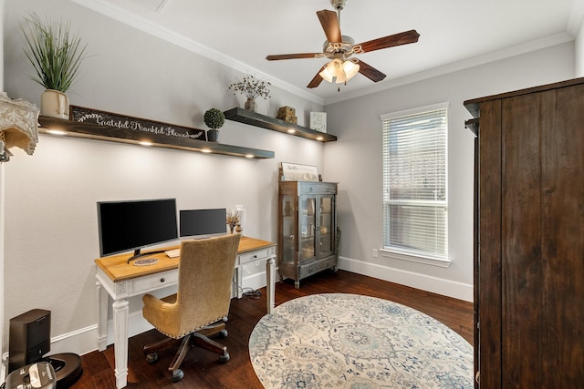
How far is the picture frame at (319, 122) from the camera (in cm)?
425.4
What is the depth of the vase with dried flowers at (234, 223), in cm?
303.5
